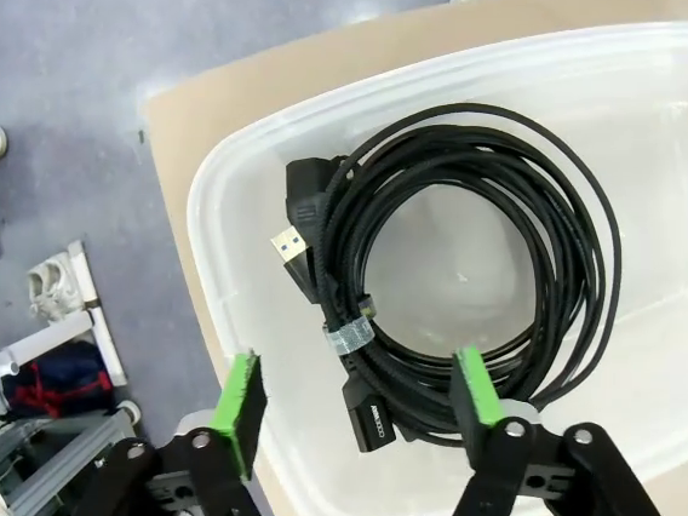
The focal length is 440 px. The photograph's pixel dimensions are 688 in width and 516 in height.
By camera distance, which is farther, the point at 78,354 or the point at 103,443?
the point at 78,354

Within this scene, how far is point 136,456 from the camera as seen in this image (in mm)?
92

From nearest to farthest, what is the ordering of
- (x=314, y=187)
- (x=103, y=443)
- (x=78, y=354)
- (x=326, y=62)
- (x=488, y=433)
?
1. (x=488, y=433)
2. (x=314, y=187)
3. (x=326, y=62)
4. (x=103, y=443)
5. (x=78, y=354)

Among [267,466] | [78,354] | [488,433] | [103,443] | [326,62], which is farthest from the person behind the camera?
[78,354]

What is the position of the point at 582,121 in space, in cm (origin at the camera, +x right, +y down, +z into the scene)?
(14.9, -8.6, 23.8)

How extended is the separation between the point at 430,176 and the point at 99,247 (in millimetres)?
1366

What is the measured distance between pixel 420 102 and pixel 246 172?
0.271 feet

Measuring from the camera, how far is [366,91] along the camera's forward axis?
15.7 cm

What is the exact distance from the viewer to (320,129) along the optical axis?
180 millimetres

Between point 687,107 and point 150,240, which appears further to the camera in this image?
point 150,240

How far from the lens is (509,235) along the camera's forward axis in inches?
10.20

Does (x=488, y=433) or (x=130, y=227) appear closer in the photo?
(x=488, y=433)

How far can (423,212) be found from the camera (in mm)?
262

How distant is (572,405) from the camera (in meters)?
0.261

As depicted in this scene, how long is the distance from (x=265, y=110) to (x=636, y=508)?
0.287 metres

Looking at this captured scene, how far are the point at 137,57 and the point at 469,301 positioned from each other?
134.1 cm

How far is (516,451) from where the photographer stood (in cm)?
9.0

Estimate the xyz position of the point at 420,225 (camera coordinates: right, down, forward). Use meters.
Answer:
(0.047, -0.020, 0.264)

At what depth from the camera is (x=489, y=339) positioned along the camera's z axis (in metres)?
0.270

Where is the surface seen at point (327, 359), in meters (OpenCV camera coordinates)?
(-0.010, 0.060, 0.256)

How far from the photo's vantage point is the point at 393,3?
105.2cm

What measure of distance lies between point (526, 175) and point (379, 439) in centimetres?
15.4

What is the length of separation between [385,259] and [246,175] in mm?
112
